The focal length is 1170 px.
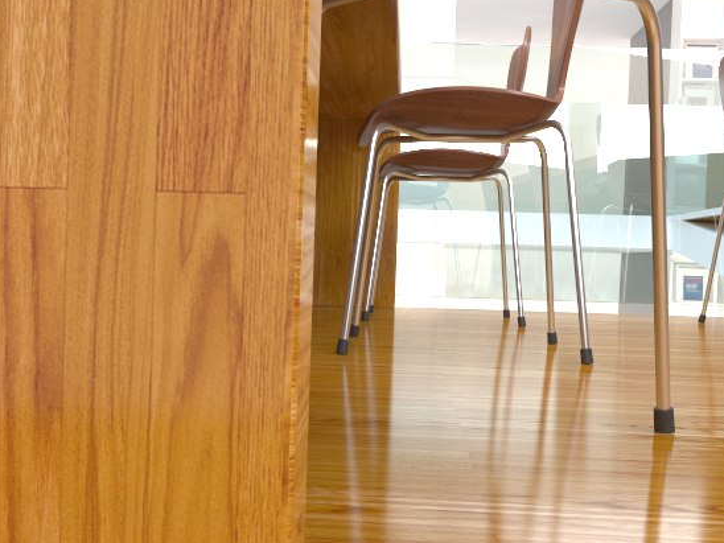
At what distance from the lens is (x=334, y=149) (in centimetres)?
345

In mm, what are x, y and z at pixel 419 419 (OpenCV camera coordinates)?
(52, 135, 1066)

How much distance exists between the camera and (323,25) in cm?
211

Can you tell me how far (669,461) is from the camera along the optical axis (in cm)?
89

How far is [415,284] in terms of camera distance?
3.58 meters

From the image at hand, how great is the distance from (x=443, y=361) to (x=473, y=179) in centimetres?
125

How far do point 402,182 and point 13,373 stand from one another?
3.28 m

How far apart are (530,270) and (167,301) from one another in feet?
10.9

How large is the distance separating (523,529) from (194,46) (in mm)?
409

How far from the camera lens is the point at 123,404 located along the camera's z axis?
0.31 metres

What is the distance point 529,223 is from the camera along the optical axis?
359cm

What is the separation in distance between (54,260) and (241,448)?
2.8 inches

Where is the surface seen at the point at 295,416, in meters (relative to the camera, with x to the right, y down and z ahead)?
(-0.02, 0.04, 0.31)

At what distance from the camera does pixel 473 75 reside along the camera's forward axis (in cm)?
358

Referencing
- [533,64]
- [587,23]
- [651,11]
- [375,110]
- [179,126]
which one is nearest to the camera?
[179,126]

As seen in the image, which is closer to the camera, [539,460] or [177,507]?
[177,507]

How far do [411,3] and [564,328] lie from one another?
7.09 m

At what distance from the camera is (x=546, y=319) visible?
123 inches

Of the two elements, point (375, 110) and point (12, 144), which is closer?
point (12, 144)

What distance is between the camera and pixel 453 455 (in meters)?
0.88

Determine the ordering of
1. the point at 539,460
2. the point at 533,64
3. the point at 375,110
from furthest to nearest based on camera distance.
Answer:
the point at 533,64
the point at 375,110
the point at 539,460

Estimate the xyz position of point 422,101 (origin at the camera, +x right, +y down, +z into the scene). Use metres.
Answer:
(0.09, -0.26, 1.78)

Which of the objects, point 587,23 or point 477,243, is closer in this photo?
point 477,243
